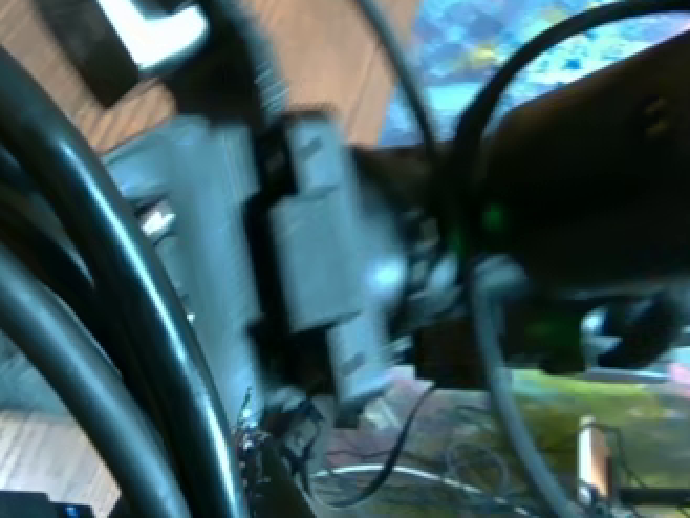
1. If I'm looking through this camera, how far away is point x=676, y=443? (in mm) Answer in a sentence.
The photo places point x=676, y=443 at a depth of 1631mm.
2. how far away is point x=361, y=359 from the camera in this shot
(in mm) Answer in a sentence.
The depth of point x=361, y=359 is 139mm.
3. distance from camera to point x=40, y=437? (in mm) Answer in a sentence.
Point x=40, y=437 appears at a camera distance of 289mm.
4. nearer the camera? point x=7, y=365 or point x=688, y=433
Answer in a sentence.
Of point x=688, y=433 and point x=7, y=365, the one nearer the lens is point x=7, y=365.
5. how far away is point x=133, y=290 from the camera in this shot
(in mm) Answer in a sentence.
The depth of point x=133, y=290 is 66mm.
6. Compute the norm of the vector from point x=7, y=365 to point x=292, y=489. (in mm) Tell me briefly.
Straight-line distance, point x=7, y=365 to point x=292, y=489: 70mm.
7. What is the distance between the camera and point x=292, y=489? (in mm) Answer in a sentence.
Measured from the camera, point x=292, y=489 is 75mm away.
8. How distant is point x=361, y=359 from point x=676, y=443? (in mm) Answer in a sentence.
Measured in 3D, the distance from point x=676, y=443 to point x=361, y=359 is 1689mm.
